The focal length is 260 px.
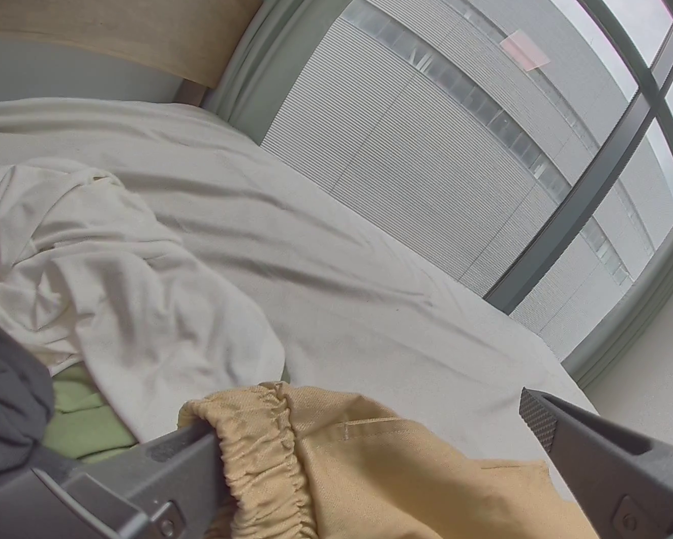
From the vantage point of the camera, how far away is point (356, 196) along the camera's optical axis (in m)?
1.05

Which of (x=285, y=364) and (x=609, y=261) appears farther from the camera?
(x=609, y=261)

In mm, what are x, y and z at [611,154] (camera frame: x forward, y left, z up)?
(785, -1332, 586)

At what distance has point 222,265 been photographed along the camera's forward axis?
29.8 centimetres

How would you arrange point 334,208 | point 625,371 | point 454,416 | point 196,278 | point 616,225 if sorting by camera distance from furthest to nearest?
point 625,371
point 616,225
point 334,208
point 454,416
point 196,278

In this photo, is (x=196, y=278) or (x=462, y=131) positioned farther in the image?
(x=462, y=131)

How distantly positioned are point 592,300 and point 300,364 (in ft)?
5.54

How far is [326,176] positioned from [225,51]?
0.60 meters

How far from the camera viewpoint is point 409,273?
2.363 feet

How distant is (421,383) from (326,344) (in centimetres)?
14.1

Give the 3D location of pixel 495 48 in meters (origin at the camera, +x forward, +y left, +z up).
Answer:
(0.748, -0.611, 0.928)

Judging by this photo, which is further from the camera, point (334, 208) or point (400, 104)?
point (400, 104)

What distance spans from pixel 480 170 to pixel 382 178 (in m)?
0.43

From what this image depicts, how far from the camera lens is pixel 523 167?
0.94 meters

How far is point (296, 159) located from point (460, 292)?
32.40 inches

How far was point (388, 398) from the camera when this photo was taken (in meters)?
0.27

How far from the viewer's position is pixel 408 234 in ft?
3.60

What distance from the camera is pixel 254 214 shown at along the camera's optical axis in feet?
1.47

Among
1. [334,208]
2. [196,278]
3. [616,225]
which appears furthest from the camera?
[616,225]

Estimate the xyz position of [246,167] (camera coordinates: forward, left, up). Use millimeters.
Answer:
(614, 225, 242)

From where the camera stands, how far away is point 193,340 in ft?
0.59

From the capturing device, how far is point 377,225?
108.8 cm

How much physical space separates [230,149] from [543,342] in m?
1.64
